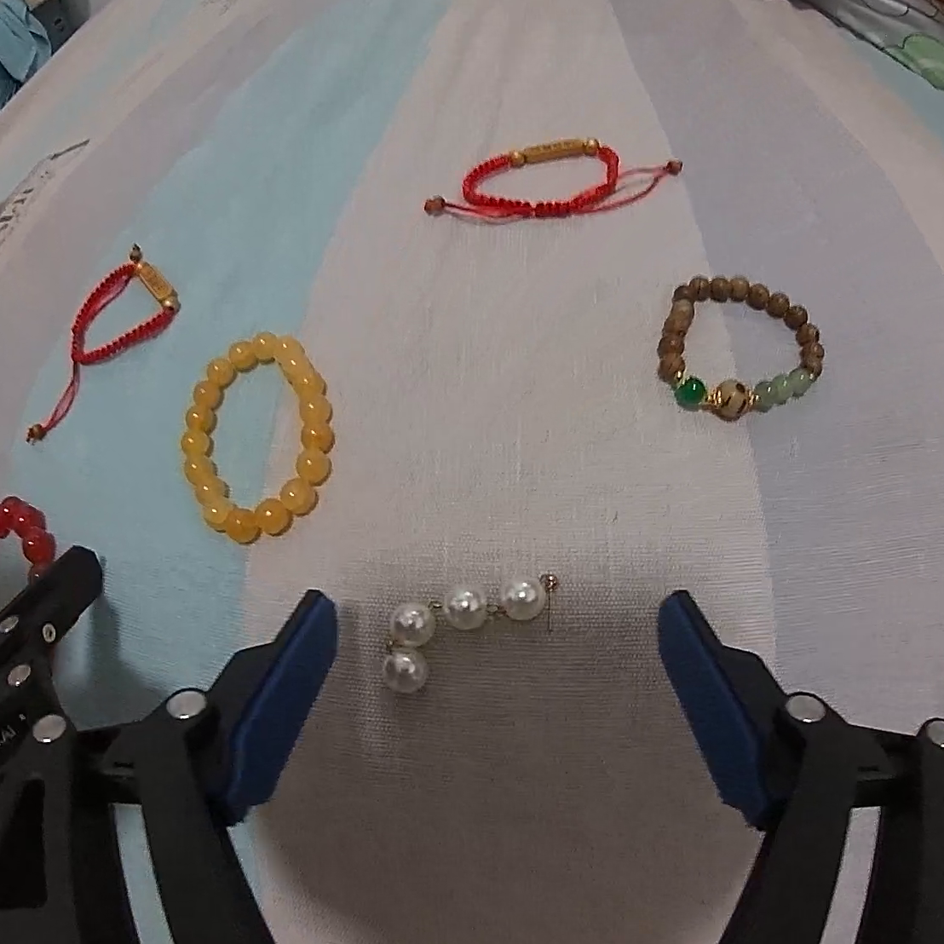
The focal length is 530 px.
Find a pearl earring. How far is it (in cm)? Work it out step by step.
Location: (524, 597)
Edge pixels: (384, 658), (558, 579)
Span in the image = √((558 - 384)² + (658 - 579)²) = 191 px
Physical span ≈ 5.0 cm
Distance from the camera = focal length · physical span / span in the image = 530 · 5.0 / 191 = 13.9 cm
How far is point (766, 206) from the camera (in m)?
0.196
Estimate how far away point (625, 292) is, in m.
0.173
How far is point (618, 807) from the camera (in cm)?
11.2
